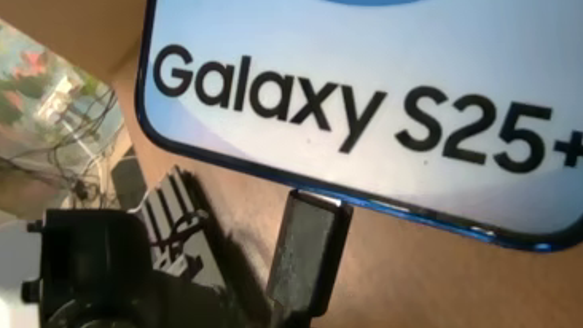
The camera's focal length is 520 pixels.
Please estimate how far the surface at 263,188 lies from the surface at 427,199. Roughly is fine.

~41 centimetres

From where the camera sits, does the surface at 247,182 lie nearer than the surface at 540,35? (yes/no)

No

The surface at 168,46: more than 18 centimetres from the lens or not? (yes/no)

No

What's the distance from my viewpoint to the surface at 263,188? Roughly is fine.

That's 47 centimetres.

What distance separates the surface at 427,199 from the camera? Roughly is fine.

I'd say 7 centimetres.

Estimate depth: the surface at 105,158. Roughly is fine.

Approximately 238 centimetres.

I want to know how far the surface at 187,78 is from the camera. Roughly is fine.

9 centimetres, roughly.

